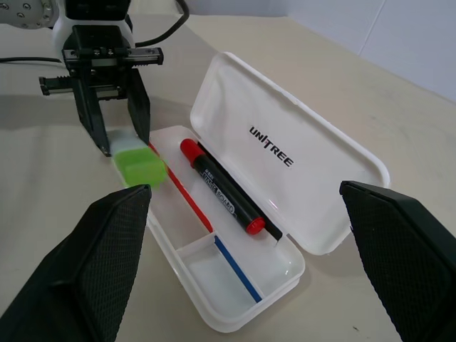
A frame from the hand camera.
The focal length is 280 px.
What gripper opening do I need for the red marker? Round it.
About 2 cm.
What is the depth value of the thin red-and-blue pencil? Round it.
About 25 cm.
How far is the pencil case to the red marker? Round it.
About 9 cm.
